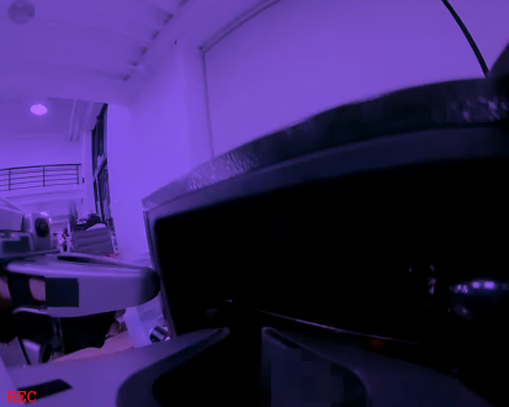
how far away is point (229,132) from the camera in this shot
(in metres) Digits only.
1.37

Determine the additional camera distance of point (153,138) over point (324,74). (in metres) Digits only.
0.73

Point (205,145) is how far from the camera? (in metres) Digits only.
1.44

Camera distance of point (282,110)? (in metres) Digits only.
1.11

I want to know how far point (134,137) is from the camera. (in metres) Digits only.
1.96

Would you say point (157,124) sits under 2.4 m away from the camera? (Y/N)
Y.

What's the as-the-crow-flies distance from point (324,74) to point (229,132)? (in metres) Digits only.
0.73

